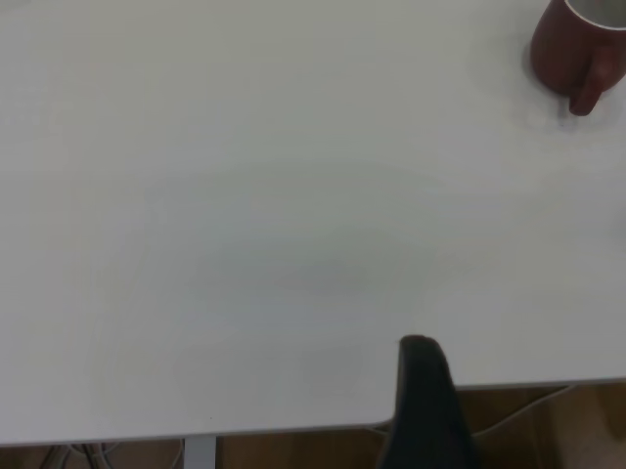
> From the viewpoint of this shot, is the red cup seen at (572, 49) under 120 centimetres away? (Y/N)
Y
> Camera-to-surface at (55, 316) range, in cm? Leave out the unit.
48.8
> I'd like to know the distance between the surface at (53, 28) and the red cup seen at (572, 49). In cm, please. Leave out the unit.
50.4
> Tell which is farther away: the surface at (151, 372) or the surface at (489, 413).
surface at (489, 413)
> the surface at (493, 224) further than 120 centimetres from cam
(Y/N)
N
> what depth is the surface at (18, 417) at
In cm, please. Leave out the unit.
45.4
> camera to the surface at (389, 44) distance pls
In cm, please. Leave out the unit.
61.0
